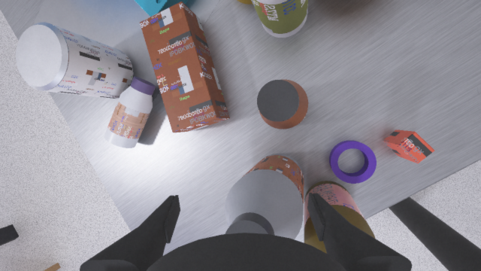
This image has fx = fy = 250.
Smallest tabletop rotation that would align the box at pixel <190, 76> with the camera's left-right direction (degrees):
72
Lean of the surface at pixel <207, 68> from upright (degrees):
0
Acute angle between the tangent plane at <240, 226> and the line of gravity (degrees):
90
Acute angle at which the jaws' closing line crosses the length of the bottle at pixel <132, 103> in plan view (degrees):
61
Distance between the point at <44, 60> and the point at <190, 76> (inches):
6
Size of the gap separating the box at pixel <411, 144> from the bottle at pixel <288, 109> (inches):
4
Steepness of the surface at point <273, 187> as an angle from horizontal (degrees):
61
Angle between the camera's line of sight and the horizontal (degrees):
75
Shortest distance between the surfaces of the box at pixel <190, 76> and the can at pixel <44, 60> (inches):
2
